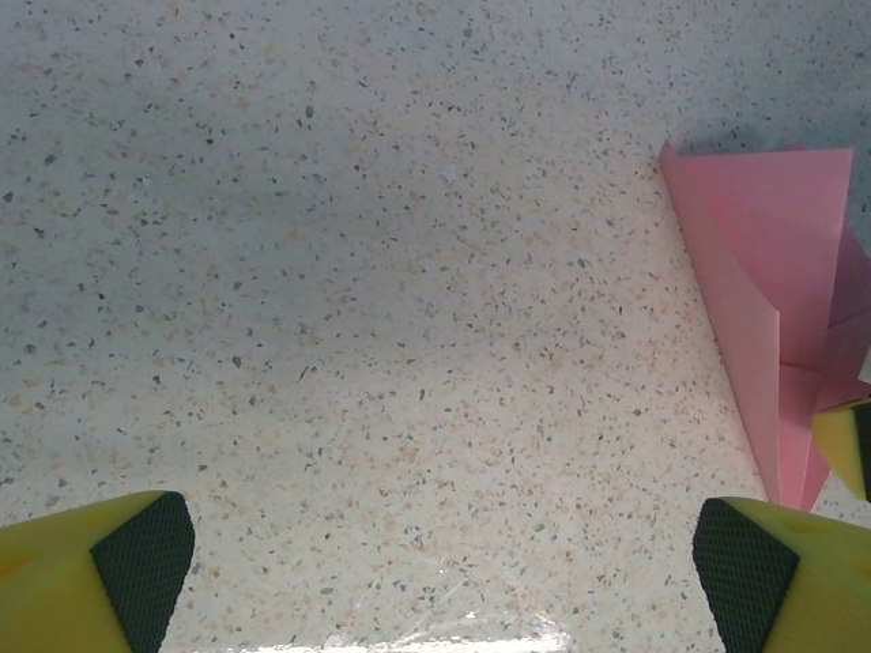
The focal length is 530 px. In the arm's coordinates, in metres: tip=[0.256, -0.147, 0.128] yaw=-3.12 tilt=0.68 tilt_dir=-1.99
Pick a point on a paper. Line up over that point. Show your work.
Paper: pixel (781, 265)
Going straight down, the gripper lands at: (344, 451)
Offset right in the image ≈ 0.212 m
Offset up in the image ≈ 0.087 m
Image right, in the arm's axes = (cos(yaw), sin(yaw)) = (cos(-3.12), sin(-3.12)) = (-1.000, -0.022)
Image up, in the arm's axes = (-sin(yaw), cos(yaw)) = (0.022, -1.000)
Move = offset right × image right + offset up × image up = 0.212 × (-1.000, -0.022) + 0.087 × (0.022, -1.000) = (-0.210, -0.092) m
Goal = tip + move = (0.256, -0.147) + (-0.210, -0.092) = (0.046, -0.239) m
Distance to move = √((-0.210)² + (-0.092)²) = 0.229 m
Lined up to begin with (within 0.02 m)? 0.229 ≥ 0.02, so no
